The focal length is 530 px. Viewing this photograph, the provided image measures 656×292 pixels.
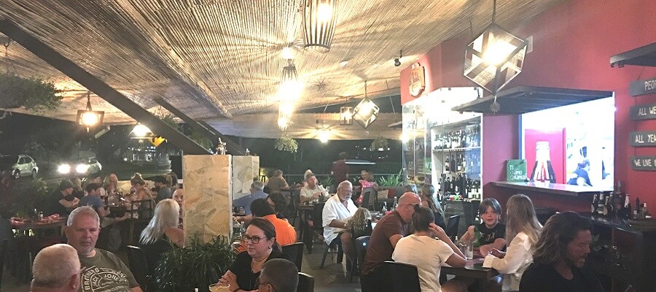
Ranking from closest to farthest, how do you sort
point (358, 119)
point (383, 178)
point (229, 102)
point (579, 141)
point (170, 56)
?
point (170, 56) < point (579, 141) < point (229, 102) < point (358, 119) < point (383, 178)

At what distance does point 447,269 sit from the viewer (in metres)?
4.20

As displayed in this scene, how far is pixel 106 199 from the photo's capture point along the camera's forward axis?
9.58m

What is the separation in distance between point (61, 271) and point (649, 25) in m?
5.31

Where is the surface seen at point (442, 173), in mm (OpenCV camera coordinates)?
(1989, 474, 9125)

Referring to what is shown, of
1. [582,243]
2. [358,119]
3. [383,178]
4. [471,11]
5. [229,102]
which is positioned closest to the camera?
[582,243]

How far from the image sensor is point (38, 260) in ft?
8.80

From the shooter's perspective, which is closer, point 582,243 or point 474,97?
point 582,243

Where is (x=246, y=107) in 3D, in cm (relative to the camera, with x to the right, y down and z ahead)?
(-170, -79, 1093)

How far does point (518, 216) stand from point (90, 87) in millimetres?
3674

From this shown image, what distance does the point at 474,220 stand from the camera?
7.51 metres

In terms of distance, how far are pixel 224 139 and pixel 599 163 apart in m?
7.20

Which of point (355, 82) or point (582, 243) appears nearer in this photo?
point (582, 243)

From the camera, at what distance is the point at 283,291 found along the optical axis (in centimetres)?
275

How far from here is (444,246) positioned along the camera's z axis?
3969mm

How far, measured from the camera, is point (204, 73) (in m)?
6.01

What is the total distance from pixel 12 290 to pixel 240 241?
12.6ft

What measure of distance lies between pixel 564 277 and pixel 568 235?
0.22m

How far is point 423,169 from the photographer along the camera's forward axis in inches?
378

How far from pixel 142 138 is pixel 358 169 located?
25.1 feet

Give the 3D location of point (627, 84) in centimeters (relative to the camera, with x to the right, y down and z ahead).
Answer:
(303, -62, 534)

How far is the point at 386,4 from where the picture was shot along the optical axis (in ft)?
15.8

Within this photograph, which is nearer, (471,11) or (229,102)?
(471,11)
